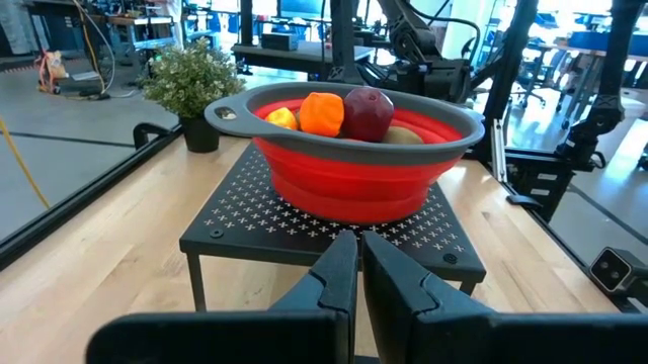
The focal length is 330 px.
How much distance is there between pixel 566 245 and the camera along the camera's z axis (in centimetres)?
50.2

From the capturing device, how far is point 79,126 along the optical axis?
3.044 meters

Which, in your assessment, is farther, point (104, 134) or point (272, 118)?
point (104, 134)

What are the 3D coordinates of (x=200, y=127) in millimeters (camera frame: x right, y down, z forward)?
(-252, -115, 654)

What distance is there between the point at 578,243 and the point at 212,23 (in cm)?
482.9

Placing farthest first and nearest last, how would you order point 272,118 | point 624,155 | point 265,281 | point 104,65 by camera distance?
point 104,65 → point 624,155 → point 265,281 → point 272,118

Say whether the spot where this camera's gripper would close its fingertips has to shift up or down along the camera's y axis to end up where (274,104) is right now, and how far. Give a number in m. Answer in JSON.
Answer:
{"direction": "up", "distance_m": 0.097}

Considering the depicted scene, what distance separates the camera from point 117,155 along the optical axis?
8.530 ft

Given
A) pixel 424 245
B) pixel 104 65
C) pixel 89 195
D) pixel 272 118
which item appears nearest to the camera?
pixel 424 245

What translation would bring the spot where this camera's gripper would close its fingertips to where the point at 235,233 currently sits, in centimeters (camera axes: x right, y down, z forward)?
(-7.7, 1.6, 13.2)

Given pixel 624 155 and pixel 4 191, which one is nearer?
pixel 4 191

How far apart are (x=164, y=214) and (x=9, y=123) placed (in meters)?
3.647

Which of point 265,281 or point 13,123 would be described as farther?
point 13,123

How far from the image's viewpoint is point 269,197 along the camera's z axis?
28.9 cm

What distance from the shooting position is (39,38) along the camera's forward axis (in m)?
3.787

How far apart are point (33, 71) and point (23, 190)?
3.578 metres

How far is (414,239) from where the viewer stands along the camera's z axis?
0.833ft

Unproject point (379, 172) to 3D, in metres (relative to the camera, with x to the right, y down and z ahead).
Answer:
(0.033, -0.008, 0.204)

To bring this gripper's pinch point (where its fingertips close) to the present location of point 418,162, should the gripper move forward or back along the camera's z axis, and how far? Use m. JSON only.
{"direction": "forward", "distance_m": 0.093}

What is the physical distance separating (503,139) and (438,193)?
1.809 ft

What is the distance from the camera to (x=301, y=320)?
3.5cm

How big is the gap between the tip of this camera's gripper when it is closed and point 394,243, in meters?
0.145

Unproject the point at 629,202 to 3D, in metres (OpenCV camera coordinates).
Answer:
(2.413, 0.139, 2.585)

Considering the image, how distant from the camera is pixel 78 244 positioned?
408 millimetres

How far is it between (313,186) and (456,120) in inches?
6.00

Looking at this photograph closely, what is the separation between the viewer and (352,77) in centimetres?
73.6

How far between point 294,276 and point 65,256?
0.898 ft
